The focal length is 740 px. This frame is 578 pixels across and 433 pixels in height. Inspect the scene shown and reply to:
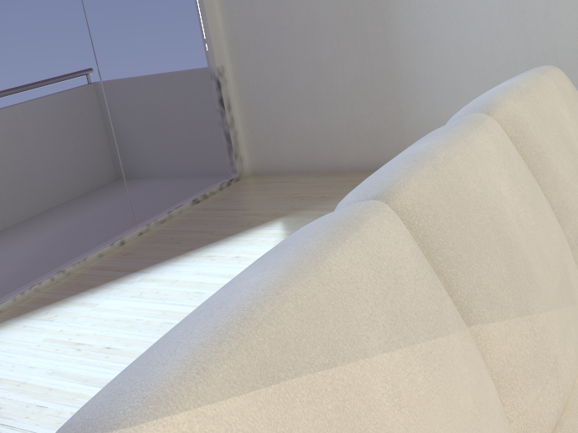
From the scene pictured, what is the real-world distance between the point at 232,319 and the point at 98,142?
3308mm

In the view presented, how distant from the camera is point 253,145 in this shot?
16.4ft

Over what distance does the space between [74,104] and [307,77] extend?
151 cm

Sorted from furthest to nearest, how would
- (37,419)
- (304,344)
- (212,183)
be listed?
1. (212,183)
2. (37,419)
3. (304,344)

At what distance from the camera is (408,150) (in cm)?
142

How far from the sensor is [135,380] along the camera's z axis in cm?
74

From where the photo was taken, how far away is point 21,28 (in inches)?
137

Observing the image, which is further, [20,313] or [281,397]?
[20,313]

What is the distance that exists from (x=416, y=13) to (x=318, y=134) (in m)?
0.99

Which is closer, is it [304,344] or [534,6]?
[304,344]

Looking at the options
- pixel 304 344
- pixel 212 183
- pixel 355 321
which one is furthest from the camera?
pixel 212 183

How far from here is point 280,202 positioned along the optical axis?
169 inches

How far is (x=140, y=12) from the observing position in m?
4.20

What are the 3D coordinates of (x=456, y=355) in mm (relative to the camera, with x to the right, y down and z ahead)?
(230, 191, 1042)

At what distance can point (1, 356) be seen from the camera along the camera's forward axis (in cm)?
291

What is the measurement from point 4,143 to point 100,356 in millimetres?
1254

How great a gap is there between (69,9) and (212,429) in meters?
3.46

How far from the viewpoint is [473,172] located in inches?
52.1

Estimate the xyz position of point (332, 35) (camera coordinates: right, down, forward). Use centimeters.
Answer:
(26, -109, 443)

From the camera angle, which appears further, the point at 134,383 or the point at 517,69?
the point at 517,69

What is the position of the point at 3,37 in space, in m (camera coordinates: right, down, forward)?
(-1.34, -0.84, 3.40)

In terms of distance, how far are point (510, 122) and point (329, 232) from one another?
2.66ft

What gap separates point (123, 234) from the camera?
4.10 m
